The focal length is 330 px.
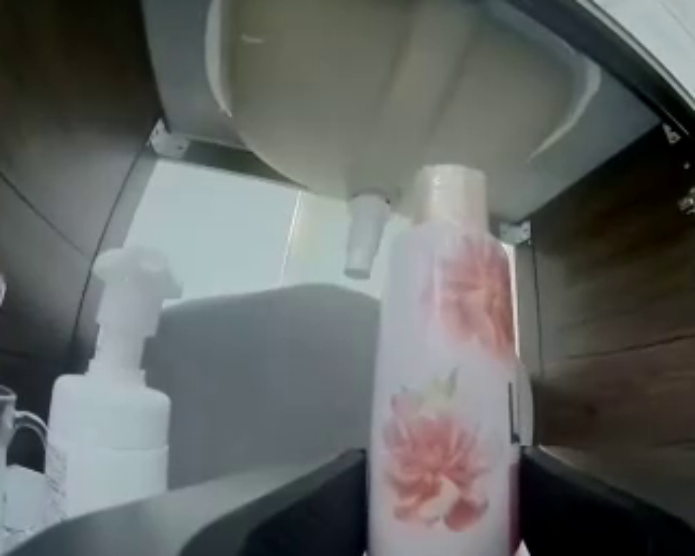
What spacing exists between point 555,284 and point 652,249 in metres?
0.204

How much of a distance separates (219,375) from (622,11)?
9.364 ft

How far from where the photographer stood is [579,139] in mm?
408

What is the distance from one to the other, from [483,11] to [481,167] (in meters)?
0.188

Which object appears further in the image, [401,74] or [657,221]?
[657,221]

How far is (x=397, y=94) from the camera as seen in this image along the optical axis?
29.2 cm

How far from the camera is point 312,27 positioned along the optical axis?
0.282 metres

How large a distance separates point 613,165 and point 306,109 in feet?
1.576

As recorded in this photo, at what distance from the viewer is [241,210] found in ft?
10.243

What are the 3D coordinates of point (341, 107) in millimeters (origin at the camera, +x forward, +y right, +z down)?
(325, -14, -175)

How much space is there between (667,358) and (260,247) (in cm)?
314.5

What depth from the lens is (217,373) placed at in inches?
13.95

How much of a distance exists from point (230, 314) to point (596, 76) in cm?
53.5

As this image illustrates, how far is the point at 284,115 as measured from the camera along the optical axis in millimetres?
360

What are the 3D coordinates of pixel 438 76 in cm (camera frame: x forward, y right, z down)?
(27.9, 7.6, -19.5)

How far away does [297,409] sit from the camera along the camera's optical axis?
0.341m

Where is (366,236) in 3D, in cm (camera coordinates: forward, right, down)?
(35.8, 2.0, -4.5)

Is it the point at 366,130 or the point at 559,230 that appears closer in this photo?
the point at 366,130

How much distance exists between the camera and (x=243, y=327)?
36.5cm

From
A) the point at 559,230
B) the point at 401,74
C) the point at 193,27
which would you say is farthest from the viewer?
the point at 559,230

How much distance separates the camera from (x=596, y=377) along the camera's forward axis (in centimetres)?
38.6

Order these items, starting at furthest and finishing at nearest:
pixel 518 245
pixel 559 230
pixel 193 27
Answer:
pixel 518 245 > pixel 559 230 > pixel 193 27

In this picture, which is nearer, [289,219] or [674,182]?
[674,182]
